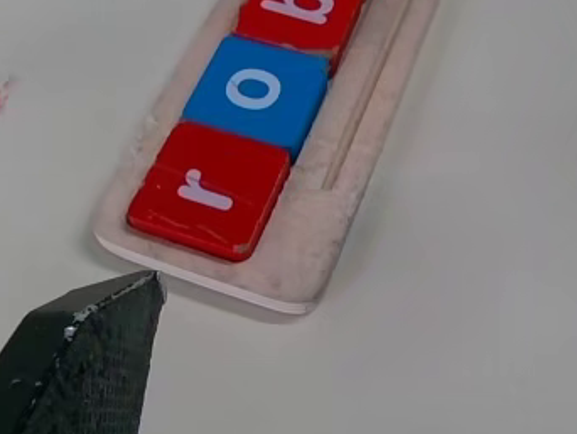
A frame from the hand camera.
Please report the distance between the lens and the tray located at [383, 41]. Use a full sentence.
Looking through the camera, the tray located at [383, 41] is about 188 mm away.
Does the camera see the spot at pixel [73, 238] at a greater distance than the spot at pixel [309, 2]? Answer yes or no.
no
i need the depth for the spot at pixel [132, 237]
Use a full sentence.
The spot at pixel [132, 237] lies at roughly 158 mm from the camera.
From the camera's point of view, is the spot at pixel [29, 409] or the spot at pixel [150, 2] farther away? Use a full sentence.
Between the spot at pixel [150, 2] and the spot at pixel [29, 409], the more distant from the lens is the spot at pixel [150, 2].
What's the camera depth reading for the spot at pixel [345, 242]? Use a full sentence.
The depth at the spot at pixel [345, 242] is 161 mm.
The tray located at [383, 41] is how far from the spot at pixel [132, 237]? Use a full sentence.
Taking depth into account, the spot at pixel [132, 237] and the tray located at [383, 41] are 88 mm apart.
distance from camera to the spot at pixel [458, 276]? Use a full sentence.
The range from the camera to the spot at pixel [458, 276] is 156 mm.
